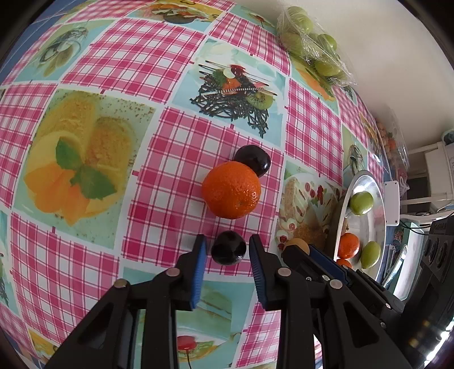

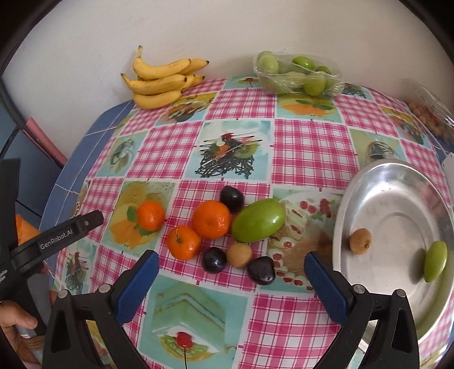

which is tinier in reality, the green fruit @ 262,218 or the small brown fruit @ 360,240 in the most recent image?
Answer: the small brown fruit
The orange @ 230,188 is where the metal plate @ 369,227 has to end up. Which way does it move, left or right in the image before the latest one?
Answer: left
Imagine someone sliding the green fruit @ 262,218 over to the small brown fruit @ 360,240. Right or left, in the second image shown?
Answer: right
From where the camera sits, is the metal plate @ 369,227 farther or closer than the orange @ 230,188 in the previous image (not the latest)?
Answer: farther
